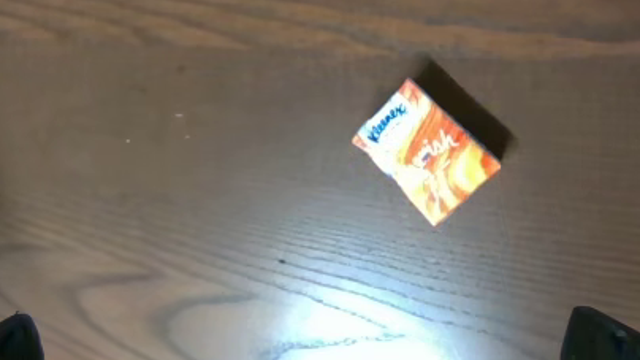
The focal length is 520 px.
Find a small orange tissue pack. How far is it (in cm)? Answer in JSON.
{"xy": [426, 153], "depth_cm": 29.3}
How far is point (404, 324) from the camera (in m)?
0.34
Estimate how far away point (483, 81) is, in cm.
31.1
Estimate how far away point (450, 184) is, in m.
0.29
